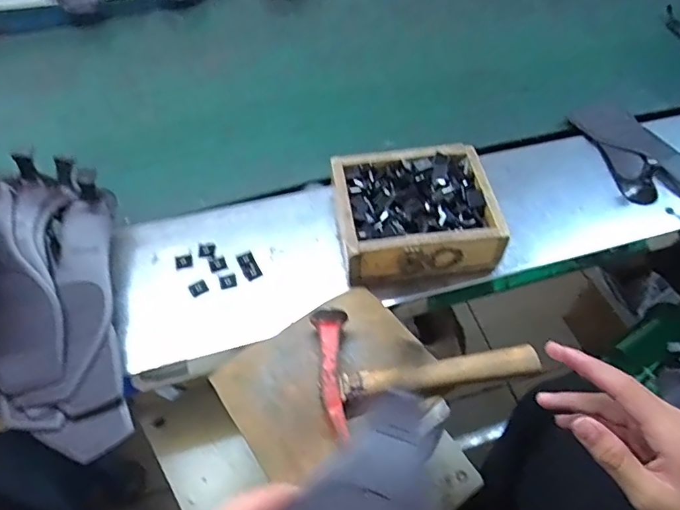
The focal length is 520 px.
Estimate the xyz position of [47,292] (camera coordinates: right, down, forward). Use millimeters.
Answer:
(-288, 38, 529)

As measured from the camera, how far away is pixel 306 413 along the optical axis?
460mm

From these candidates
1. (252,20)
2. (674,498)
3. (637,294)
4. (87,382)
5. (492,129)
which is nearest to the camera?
(674,498)

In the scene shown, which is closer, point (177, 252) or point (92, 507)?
point (177, 252)

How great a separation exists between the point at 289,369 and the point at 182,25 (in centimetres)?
77.3

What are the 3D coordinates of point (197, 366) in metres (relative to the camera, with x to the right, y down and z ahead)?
(-0.147, 0.117, 0.548)

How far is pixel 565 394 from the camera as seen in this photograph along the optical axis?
38.5cm

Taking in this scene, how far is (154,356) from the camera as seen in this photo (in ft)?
1.781

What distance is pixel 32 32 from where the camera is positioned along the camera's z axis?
3.163 feet

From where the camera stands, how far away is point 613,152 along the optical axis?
709mm

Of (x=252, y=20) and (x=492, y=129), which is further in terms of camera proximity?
(x=252, y=20)

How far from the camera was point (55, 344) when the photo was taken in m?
0.513

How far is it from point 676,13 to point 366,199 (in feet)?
3.059

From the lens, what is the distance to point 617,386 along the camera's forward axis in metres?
0.332

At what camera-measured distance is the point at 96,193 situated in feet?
1.914

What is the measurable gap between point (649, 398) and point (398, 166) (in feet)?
1.267

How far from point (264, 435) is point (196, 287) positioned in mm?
199

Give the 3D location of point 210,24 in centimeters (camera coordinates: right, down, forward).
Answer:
(-24.6, -43.9, 100.2)

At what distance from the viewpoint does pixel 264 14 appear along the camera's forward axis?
1021 mm

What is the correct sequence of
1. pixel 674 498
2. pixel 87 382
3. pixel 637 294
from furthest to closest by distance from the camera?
pixel 637 294 → pixel 87 382 → pixel 674 498

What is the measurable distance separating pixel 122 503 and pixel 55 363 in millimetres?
757

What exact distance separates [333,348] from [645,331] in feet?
2.316

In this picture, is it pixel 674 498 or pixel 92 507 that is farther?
pixel 92 507
